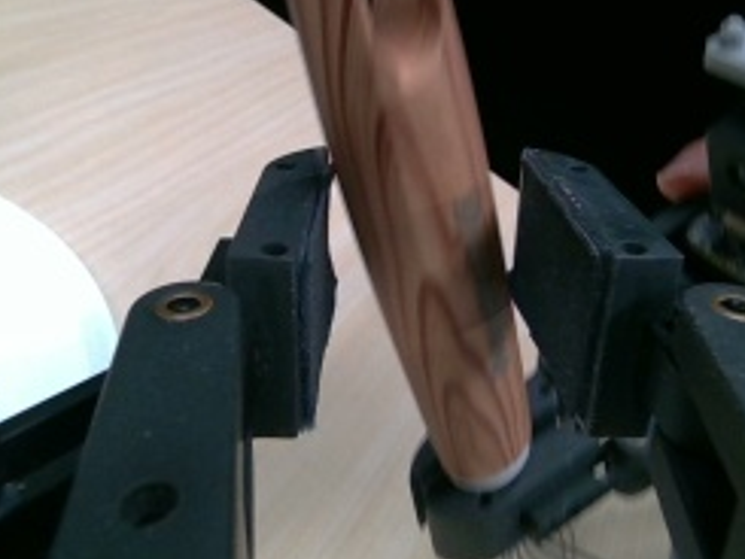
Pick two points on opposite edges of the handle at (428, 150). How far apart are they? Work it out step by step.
Actual span ≈ 2.1 cm
Edges: (338, 173), (480, 137)
Apparent span = √((480 - 338)² + (173 - 137)²) = 146 px
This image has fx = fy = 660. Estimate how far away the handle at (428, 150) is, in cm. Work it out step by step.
Distance from the camera = focal length × actual span / apparent span = 660 × 2.1 / 146 = 9.5 cm
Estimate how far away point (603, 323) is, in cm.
8.1
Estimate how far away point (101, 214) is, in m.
0.311
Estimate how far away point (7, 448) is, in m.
0.064
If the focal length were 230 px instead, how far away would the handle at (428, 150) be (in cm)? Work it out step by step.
Distance from the camera = focal length × actual span / apparent span = 230 × 2.1 / 146 = 3.3 cm
